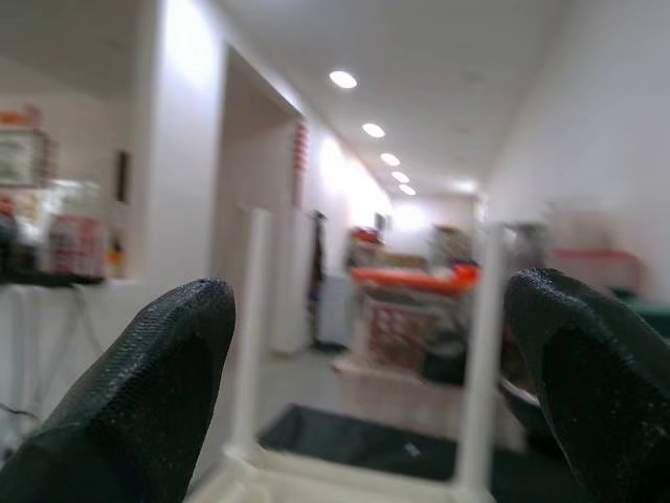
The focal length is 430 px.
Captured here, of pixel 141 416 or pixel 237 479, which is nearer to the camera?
pixel 141 416

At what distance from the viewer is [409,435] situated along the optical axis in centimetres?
83.1

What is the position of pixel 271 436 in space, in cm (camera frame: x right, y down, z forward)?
(-12.3, 35.2, 78.9)

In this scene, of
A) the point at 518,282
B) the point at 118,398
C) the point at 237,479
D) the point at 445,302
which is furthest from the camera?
the point at 445,302

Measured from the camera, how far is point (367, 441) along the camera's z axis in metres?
0.798

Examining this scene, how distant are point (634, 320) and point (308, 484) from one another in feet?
1.962

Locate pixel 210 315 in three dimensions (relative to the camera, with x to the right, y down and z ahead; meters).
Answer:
(-0.025, 0.013, 0.082)

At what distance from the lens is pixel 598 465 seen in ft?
0.223

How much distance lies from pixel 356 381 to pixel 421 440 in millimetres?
369

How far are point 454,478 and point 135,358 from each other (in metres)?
0.748

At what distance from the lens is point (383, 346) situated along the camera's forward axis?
1.172m

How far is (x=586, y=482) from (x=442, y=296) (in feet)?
3.580

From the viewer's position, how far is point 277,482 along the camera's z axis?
0.574 metres

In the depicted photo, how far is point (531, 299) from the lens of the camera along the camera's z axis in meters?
0.086

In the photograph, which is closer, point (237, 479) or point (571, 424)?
point (571, 424)

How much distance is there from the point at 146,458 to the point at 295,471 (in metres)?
0.614

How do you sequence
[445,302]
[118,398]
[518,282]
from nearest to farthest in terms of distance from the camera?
[118,398] → [518,282] → [445,302]

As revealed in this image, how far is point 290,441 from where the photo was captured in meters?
0.773

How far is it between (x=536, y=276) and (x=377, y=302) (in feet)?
3.631

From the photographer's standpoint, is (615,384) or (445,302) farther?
(445,302)

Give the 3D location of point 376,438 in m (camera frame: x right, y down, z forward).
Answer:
(0.074, 0.367, 0.812)

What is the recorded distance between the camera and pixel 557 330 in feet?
0.251

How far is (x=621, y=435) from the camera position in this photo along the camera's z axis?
64 mm
